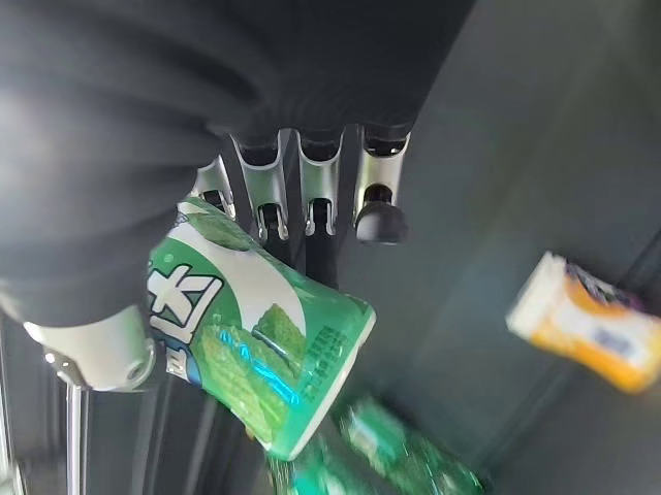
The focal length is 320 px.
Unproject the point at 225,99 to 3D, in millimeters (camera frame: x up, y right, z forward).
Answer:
(31, -17, 63)

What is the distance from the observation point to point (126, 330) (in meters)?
0.09

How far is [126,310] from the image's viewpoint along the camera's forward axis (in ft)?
0.28

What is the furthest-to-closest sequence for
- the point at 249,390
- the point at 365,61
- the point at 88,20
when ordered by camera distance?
the point at 249,390 → the point at 365,61 → the point at 88,20

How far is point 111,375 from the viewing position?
8.5 cm

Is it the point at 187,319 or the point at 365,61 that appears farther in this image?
the point at 187,319

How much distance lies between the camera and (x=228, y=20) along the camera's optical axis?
0.175ft

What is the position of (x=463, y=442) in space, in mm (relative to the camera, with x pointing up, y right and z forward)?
(-219, 181, 397)

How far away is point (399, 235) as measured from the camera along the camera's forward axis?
0.12m

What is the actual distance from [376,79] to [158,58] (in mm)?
43

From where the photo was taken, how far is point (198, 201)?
11.9 centimetres

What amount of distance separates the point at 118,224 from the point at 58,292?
23mm

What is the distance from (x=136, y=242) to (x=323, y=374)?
0.183ft

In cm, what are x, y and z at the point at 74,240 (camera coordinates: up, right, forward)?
(0.5, -4.8, 6.5)

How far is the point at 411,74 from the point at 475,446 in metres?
0.45

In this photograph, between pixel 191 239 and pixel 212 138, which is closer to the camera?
pixel 212 138

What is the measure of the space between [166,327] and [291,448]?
51mm

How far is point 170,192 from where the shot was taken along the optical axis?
7.0 cm

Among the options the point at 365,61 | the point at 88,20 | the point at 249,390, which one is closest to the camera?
the point at 88,20

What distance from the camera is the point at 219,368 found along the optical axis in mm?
92

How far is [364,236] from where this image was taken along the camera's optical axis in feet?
0.42

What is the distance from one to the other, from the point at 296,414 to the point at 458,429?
0.39 meters
